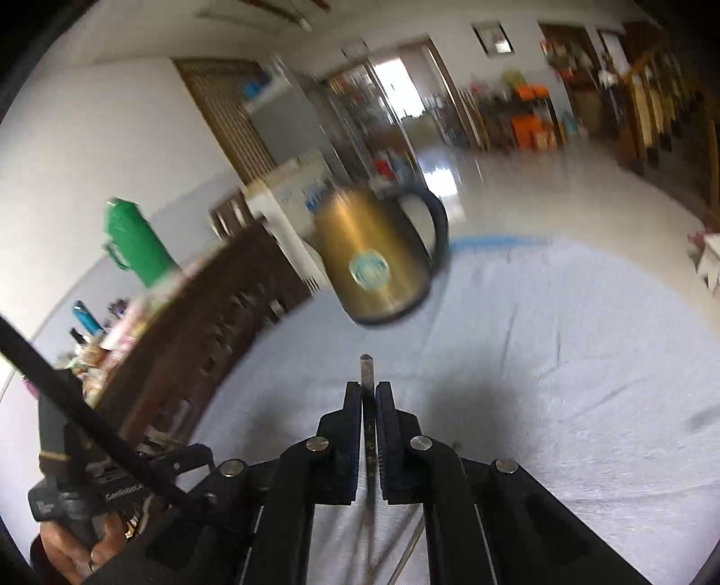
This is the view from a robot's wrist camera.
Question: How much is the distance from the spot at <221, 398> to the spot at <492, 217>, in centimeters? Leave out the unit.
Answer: 191.8

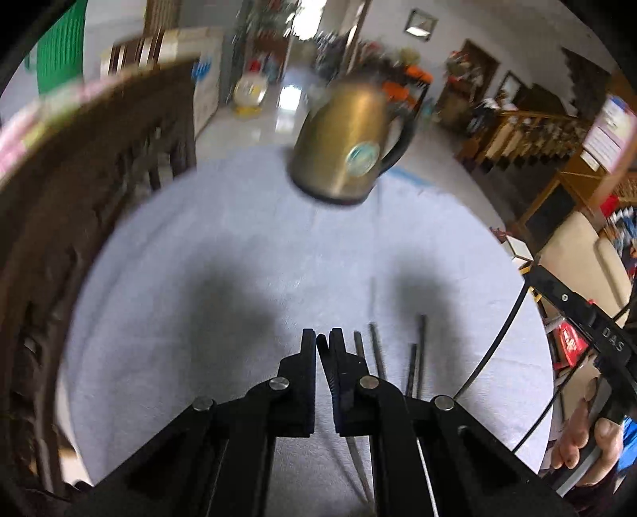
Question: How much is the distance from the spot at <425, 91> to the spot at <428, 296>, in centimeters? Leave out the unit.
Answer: 373.7

